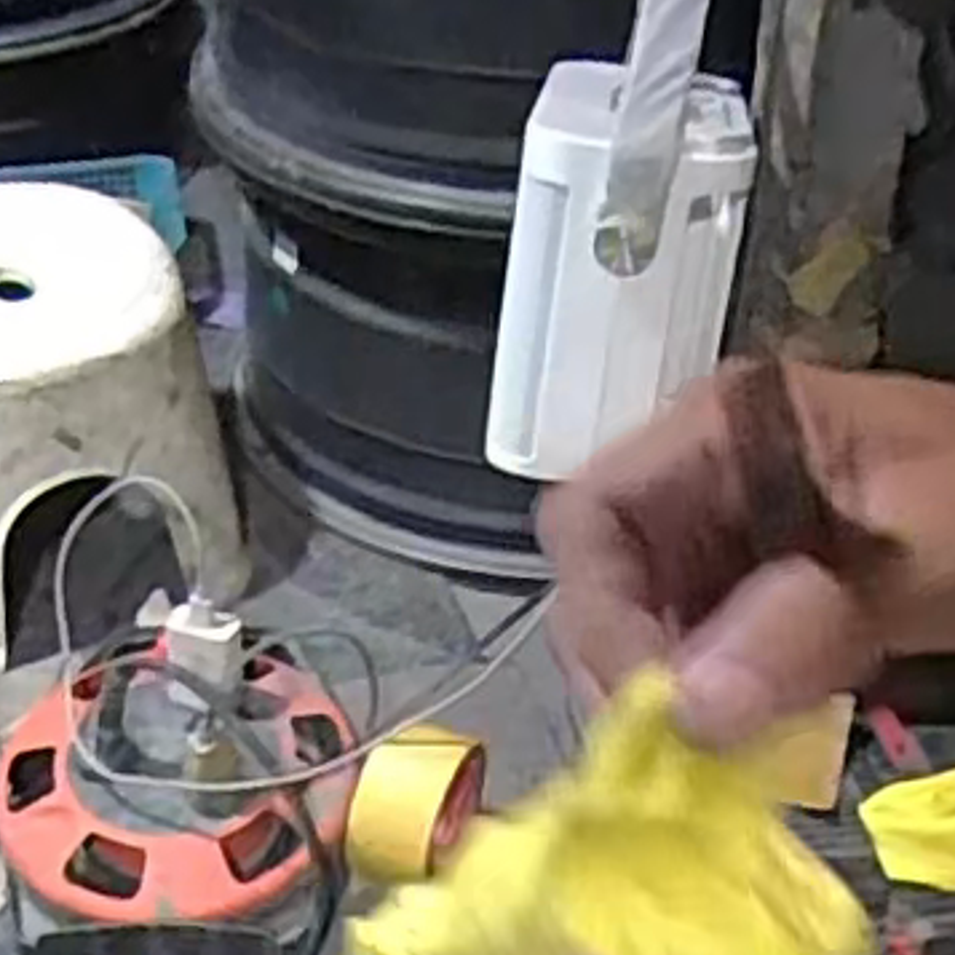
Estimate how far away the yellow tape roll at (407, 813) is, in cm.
86.6
